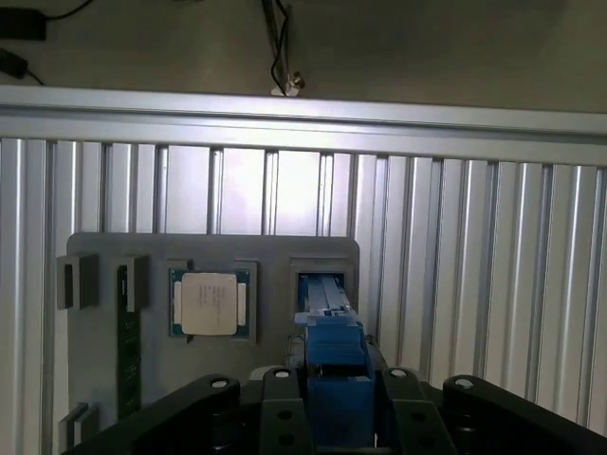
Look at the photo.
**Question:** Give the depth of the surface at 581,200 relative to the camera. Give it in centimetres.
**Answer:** 26.8

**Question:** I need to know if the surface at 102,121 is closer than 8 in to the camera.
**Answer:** No.

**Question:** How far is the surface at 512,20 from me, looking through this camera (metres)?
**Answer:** 1.075

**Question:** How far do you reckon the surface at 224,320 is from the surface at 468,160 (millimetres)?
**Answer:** 204

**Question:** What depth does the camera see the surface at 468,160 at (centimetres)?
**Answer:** 26.6

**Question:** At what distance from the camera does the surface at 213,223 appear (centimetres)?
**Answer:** 26.6

